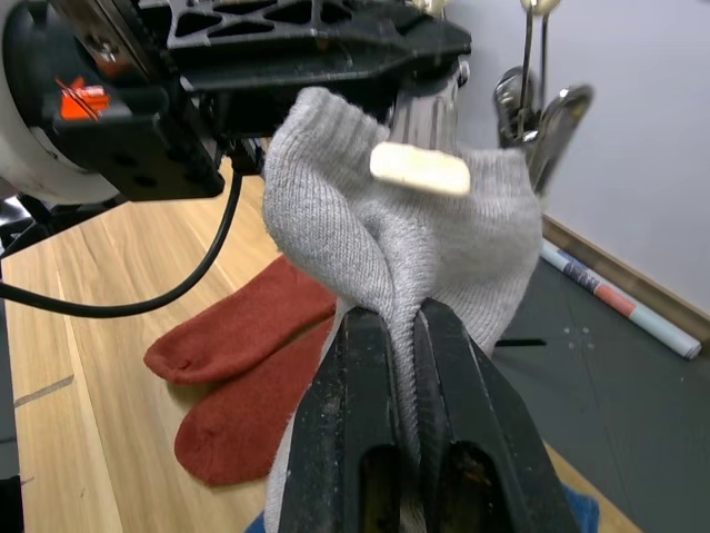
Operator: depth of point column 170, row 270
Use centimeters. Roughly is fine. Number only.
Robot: 46
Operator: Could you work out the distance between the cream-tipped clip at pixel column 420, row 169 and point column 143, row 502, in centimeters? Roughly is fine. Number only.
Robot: 32
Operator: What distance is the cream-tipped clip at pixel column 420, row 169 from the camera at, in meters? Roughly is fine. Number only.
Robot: 0.10
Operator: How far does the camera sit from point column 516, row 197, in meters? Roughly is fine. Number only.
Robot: 0.11
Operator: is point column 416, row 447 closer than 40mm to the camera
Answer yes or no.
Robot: No.
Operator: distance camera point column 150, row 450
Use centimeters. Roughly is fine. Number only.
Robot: 33
